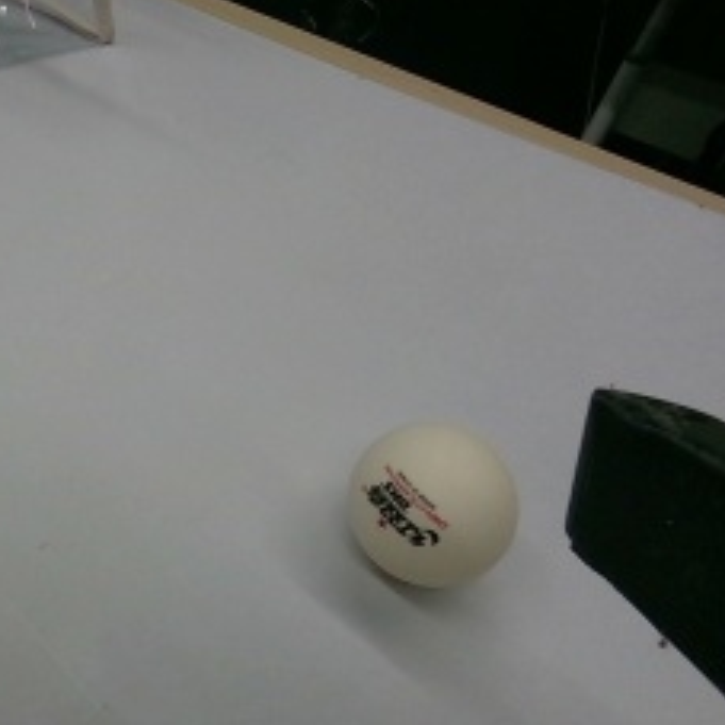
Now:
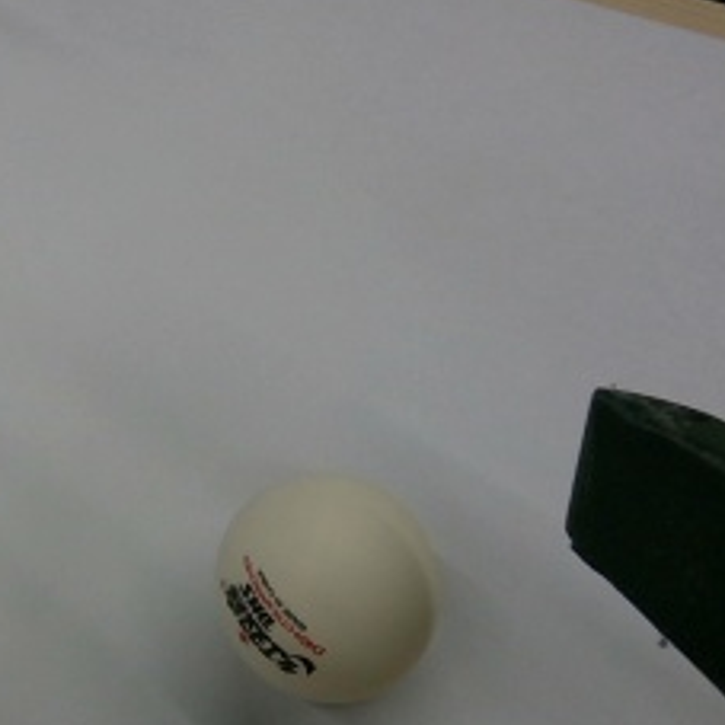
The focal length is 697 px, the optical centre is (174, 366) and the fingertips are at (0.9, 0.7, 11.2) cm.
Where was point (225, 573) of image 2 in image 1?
[364, 481]
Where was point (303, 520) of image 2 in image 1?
[429, 441]
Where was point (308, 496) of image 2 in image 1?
[426, 432]
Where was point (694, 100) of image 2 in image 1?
[666, 236]
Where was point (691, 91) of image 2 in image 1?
[663, 229]
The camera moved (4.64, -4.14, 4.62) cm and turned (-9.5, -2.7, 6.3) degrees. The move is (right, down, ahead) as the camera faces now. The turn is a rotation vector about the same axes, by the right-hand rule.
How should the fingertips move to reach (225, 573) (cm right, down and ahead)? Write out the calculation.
Same point in image 1: (364, 481)
Lens distortion: small
Corrected for the turn = (364, 481) rotated by (9.5, 2.7, -6.3) degrees = (403, 342)
Shift in y = 342 - 573 = -231 px
Pixels from centre = 342 - 366 = -24 px
Depth = (focal length * move down - pixels from centre * move ahead) / shift = (697 * (-4.14) - (-24) * 4.62) / (-231) = (-2885.58 - (-110.88)) / (-231) = -2774.7 / (-231) = 12.0 cm
Right of the camera = (x - centre x) * depth / focal length = (225 - 174) * 12.0 / 697 = 0.9 cm
Down from the camera = (y - centre y) * depth / focal length = (573 - 366) * 12.0 / 697 = 3.6 cm
From the fingertips = (right, down, depth) - fingertips = (0.9, 3.6, 12.0) - (0.9, 0.7, 11.2) = (0.0, 2.9, 0.8) cm
Between the fingers? no
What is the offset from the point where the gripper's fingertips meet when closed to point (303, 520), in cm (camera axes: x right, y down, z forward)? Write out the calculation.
Same point in image 1: (429, 441)
Lens distortion: small
Corrected for the turn = (429, 441) rotated by (9.5, 2.7, -6.3) degrees = (467, 295)
Shift in y = 295 - 520 = -225 px
Pixels from centre = 295 - 366 = -71 px
Depth = (focal length * move down - pixels from centre * move ahead) / shift = (697 * (-4.14) - (-71) * 4.62) / (-225) = (-2885.58 - (-328.02)) / (-225) = -2557.56 / (-225) = 11.4 cm
Right of the camera = (x - centre x) * depth / focal length = (303 - 174) * 11.4 / 697 = 2.1 cm
Down from the camera = (y - centre y) * depth / focal length = (520 - 366) * 11.4 / 697 = 2.5 cm
From the fingertips = (right, down, depth) - fingertips = (2.1, 2.5, 11.4) - (0.9, 0.7, 11.2) = (1.2, 1.8, 0.2) cm
Between the fingers? no
